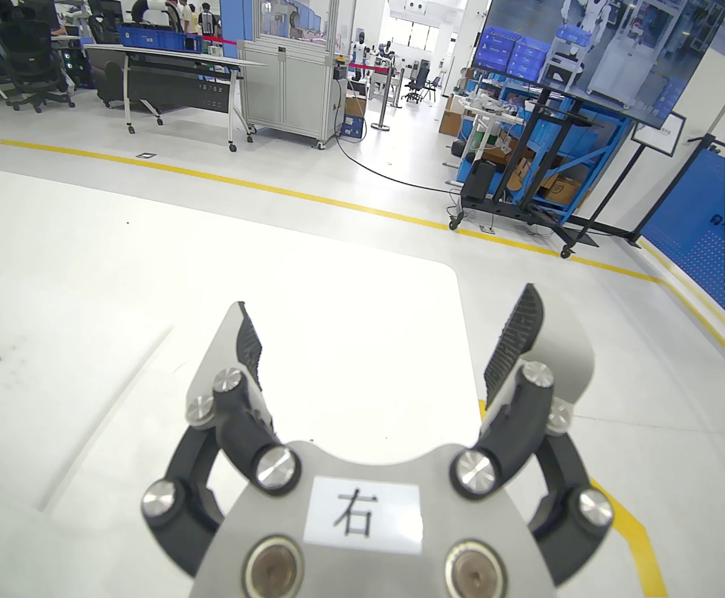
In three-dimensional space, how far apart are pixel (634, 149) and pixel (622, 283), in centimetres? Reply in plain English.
The segment joining pixel (634, 149) and pixel (622, 283) has a length of 116.5 cm.

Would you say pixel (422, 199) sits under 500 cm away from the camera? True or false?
true

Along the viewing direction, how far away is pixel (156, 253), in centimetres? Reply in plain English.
Pixel (156, 253) sits 39.7 cm from the camera.

